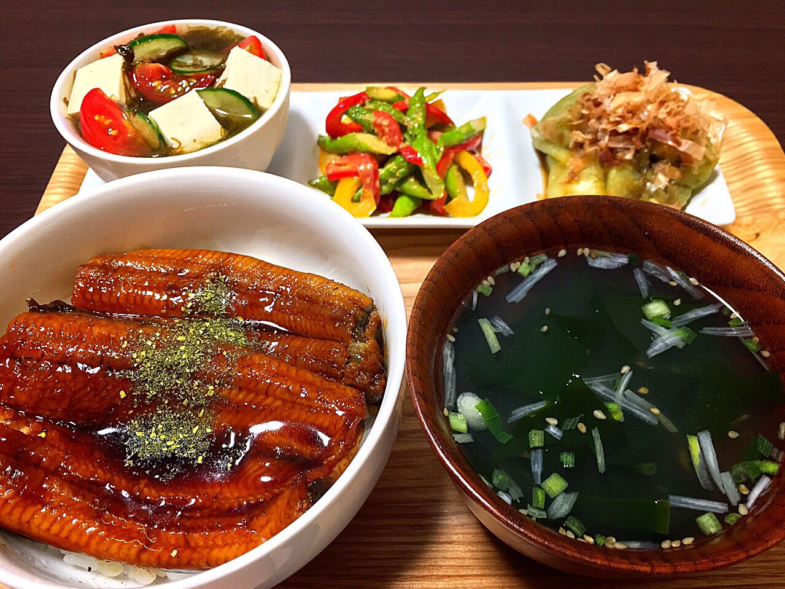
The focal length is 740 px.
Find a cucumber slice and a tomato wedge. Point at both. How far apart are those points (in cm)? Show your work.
Cucumber slice: at (229, 107), depth: about 31.5 cm
Tomato wedge: at (165, 81), depth: about 32.7 cm
Gap in the image plane: about 3.4 cm
Depth gap = 32.7 - 31.5 = 1.2 cm
Distance = sqrt(gap in the image plane^2 + depth gap^2) = sqrt(3.4^2 + 1.2^2) = 3.6 cm
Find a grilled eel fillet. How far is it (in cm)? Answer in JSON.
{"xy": [236, 298], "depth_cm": 24.7}
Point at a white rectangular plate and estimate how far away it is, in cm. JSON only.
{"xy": [498, 152], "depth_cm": 35.6}
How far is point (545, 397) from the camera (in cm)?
22.3
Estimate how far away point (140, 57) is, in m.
0.331
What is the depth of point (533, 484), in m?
0.212
